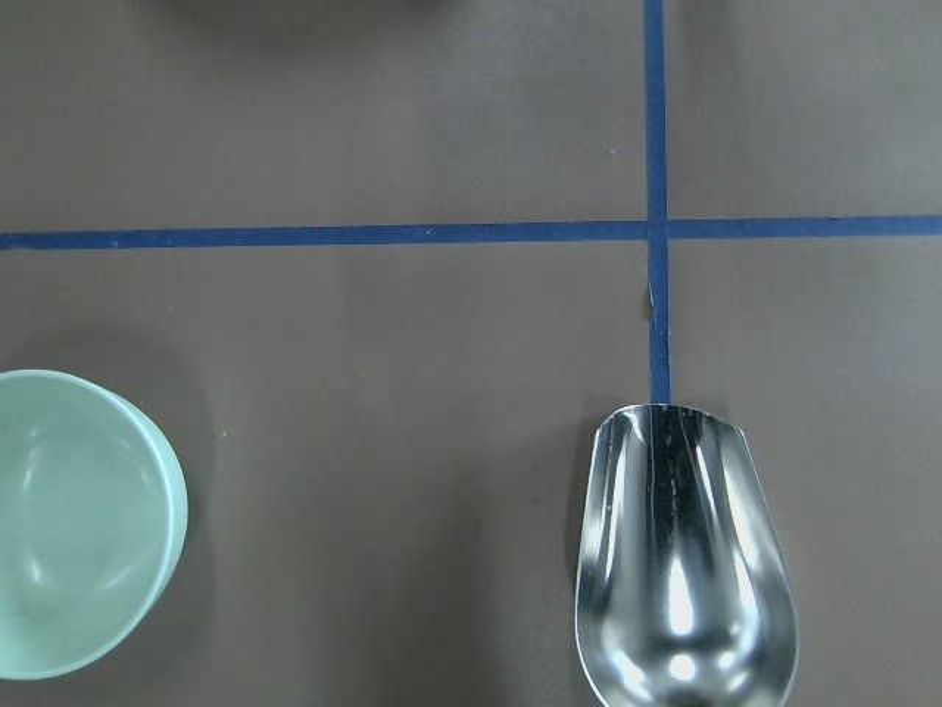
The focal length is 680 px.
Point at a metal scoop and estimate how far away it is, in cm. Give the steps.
Location: (685, 569)
Edges: (579, 555), (780, 555)
Size in pixels = 780 − 579 = 201 px
Physical size ≈ 9.3 cm
Distance = focal length × physical size ÷ size in pixels = 680 × 9.3 ÷ 201 = 31.5 cm
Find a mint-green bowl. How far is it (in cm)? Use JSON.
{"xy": [74, 545], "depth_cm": 34.8}
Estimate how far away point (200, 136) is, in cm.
36.8
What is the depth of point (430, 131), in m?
0.361
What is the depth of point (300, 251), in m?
0.361
